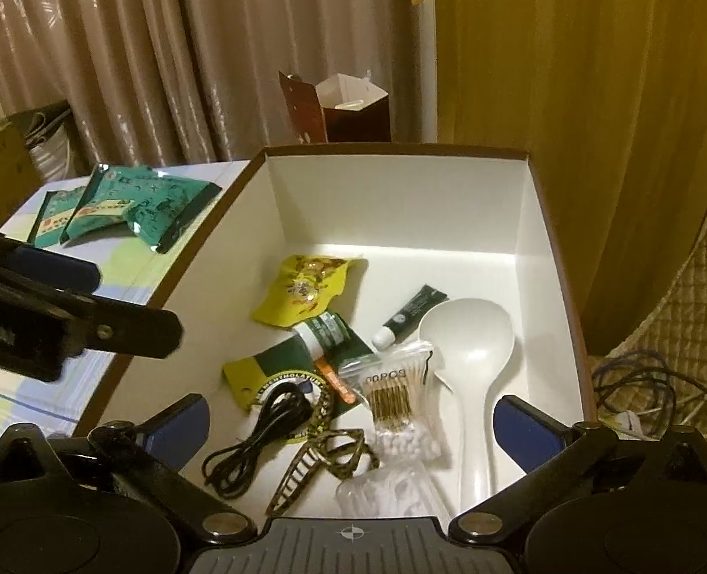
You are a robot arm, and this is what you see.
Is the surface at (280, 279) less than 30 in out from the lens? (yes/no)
yes

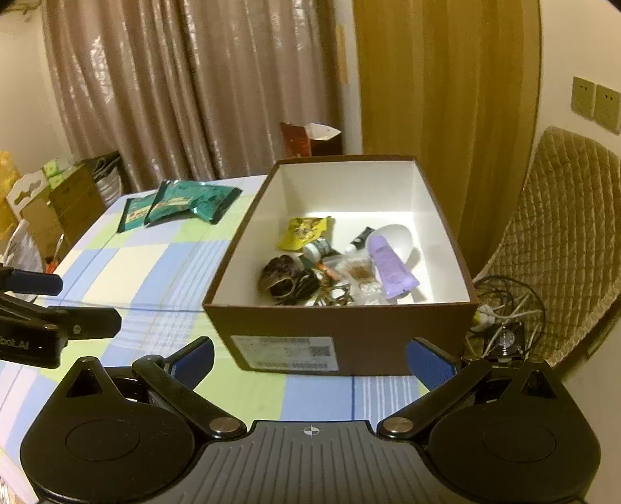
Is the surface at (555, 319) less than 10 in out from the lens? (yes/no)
no

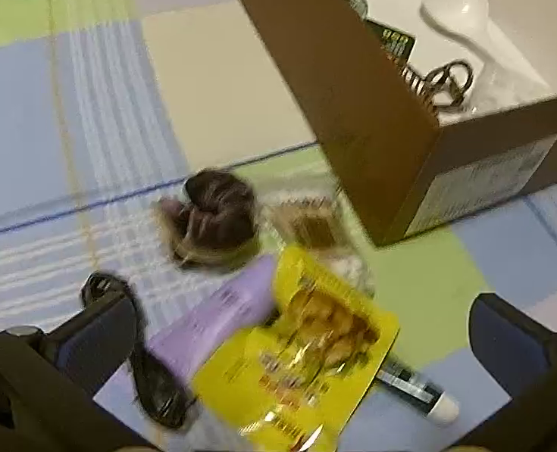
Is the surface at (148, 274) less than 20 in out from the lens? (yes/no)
yes

